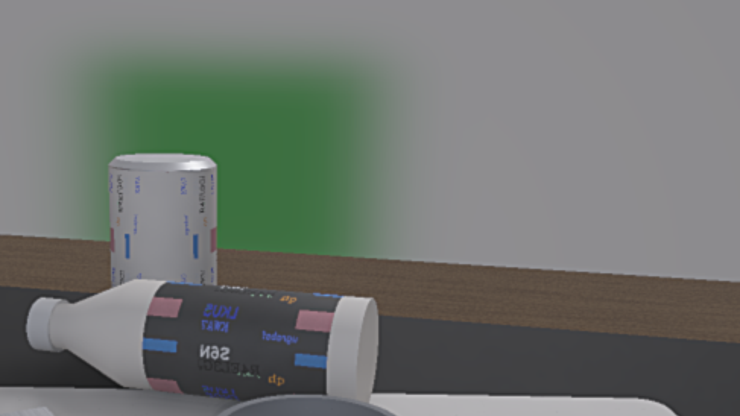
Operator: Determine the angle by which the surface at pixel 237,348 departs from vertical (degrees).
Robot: 13
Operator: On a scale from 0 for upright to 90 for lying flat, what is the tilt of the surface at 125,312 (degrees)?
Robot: 38
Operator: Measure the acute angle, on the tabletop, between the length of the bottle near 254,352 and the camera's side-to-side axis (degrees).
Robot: 11
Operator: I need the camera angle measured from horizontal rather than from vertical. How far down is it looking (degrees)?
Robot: 8
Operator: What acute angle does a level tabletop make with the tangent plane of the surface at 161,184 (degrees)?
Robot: 90
